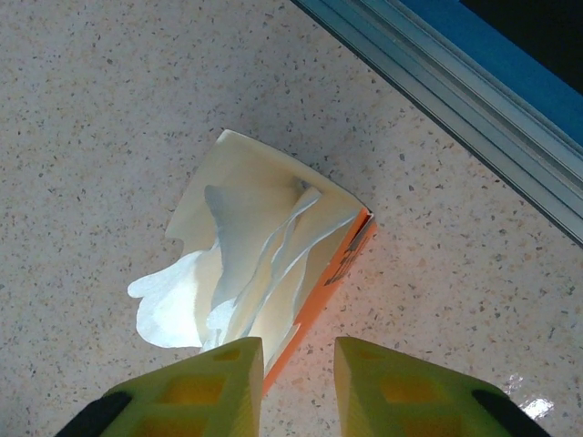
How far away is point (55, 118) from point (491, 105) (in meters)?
0.30

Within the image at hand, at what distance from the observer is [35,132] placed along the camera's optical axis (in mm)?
268

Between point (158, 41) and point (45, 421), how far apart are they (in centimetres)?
28.2

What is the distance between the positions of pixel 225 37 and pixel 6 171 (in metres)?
0.20

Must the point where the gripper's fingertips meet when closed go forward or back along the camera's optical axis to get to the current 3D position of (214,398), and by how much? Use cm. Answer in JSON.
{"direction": "back", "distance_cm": 2.2}

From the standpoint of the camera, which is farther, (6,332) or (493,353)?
(6,332)

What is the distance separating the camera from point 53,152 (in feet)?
0.86

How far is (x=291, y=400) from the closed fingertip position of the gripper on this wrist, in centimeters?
14.2

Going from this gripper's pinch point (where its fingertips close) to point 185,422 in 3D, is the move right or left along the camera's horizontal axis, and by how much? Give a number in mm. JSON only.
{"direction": "left", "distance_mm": 19}

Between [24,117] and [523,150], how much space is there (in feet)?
1.13

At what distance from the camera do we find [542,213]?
0.19 m

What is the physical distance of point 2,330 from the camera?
266 millimetres

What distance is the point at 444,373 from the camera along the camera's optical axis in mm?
69

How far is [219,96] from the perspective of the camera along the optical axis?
0.23m

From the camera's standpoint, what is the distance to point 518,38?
199mm

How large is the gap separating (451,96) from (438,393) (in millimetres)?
187

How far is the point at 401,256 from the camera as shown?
0.20m

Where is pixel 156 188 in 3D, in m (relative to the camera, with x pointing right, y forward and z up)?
(-0.093, 0.242, 0.023)

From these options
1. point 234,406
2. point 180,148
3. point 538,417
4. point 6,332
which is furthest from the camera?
point 6,332

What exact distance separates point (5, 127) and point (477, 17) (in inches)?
13.47

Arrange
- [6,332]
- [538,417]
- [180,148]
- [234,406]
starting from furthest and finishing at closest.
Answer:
[6,332], [180,148], [538,417], [234,406]

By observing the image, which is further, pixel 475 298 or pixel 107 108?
pixel 107 108

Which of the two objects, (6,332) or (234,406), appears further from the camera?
(6,332)

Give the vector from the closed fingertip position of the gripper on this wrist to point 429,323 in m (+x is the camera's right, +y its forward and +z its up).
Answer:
(0.075, 0.106, -0.022)

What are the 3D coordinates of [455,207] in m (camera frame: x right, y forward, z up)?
(0.091, 0.199, 0.008)

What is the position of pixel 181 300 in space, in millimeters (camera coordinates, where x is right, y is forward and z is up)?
(-35, 113, -25)

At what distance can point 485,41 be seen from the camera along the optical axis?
0.21 metres
